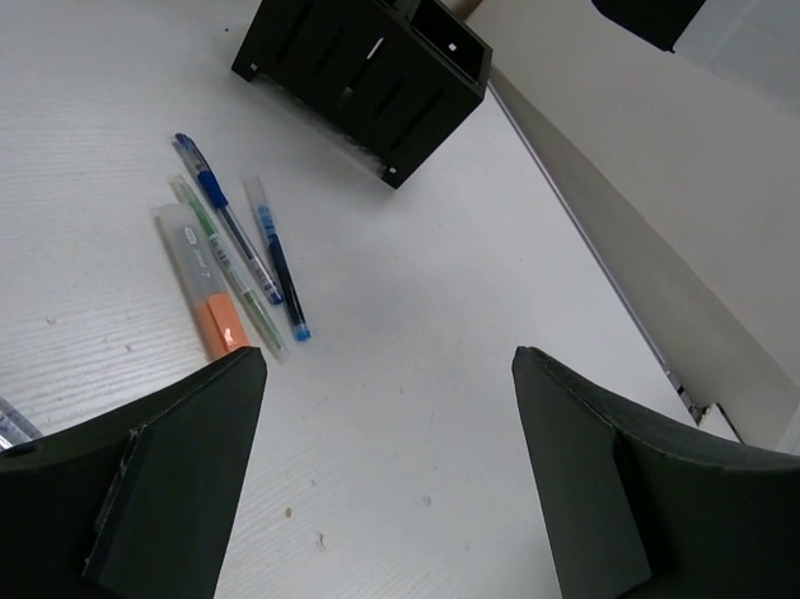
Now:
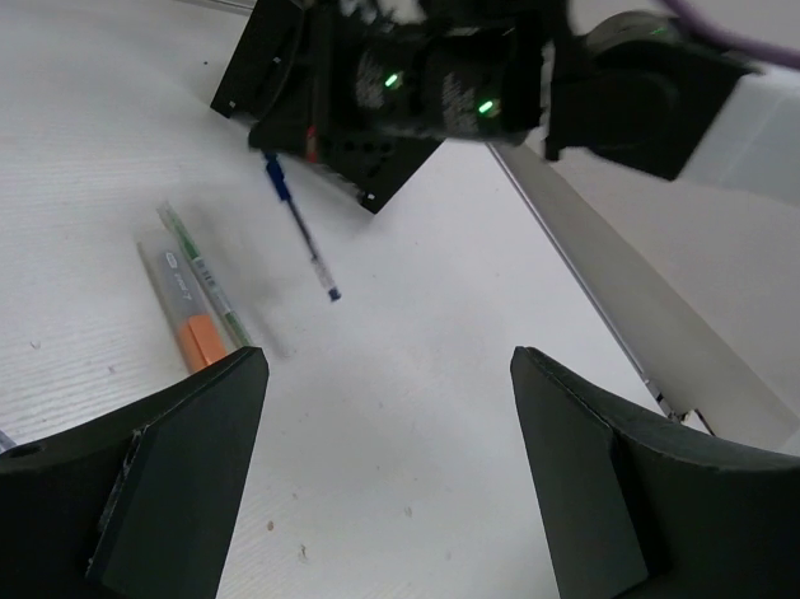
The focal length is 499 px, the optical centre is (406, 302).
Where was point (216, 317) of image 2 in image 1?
[235, 296]
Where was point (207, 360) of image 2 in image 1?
[226, 341]
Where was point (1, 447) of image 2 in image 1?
[13, 430]
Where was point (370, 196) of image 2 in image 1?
[392, 170]
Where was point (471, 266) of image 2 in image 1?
[494, 249]
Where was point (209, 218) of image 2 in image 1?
[228, 192]
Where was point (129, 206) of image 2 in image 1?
[146, 178]
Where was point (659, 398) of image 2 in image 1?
[680, 390]
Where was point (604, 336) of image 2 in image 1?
[626, 325]
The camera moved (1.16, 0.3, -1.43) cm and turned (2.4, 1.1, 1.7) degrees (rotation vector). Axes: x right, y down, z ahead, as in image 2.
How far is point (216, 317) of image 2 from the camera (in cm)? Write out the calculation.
Match in image 1: (235, 296)
Lens distortion: small
Without the rotation = (235, 296) rotated by (-2.4, -1.1, -1.7) degrees = (224, 322)
Disparity in x = 224 - 216 = 8 px, too small to triangulate
Estimated depth ≈ 35.5 cm
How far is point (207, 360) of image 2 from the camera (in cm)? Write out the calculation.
Match in image 1: (226, 341)
Lens distortion: small
Without the rotation = (226, 341) rotated by (-2.4, -1.1, -1.7) degrees = (216, 368)
Disparity in x = 216 - 207 = 9 px, too small to triangulate
Estimated depth ≈ 31.9 cm
